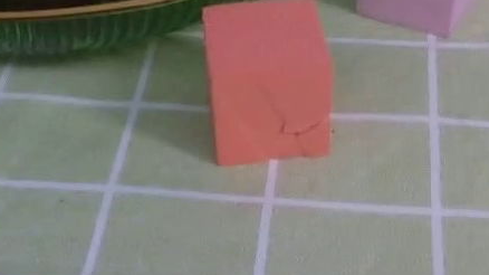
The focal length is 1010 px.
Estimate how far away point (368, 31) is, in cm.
35.9
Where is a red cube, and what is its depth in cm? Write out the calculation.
Position in the image: (268, 77)
Endpoints: (261, 1), (279, 159)
Size in the image = √((279 − 261)² + (159 − 1)²) = 159 px
Real size ≈ 4.9 cm
Depth = focal length × real size / size in the image = 1010 × 4.9 / 159 = 31.1 cm
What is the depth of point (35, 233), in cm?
29.9
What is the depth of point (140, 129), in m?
0.330
